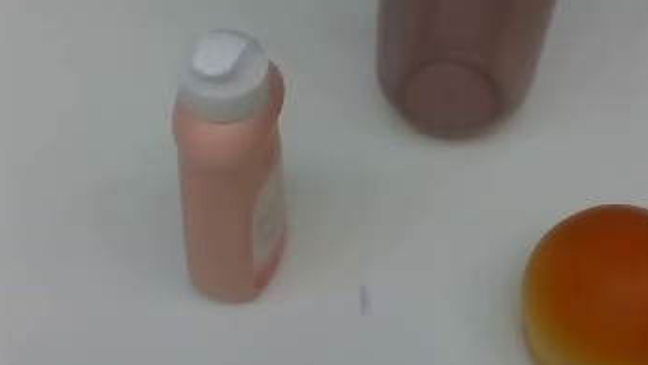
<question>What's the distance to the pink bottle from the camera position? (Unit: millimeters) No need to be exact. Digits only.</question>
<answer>352</answer>
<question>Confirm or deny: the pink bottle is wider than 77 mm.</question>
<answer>No.</answer>
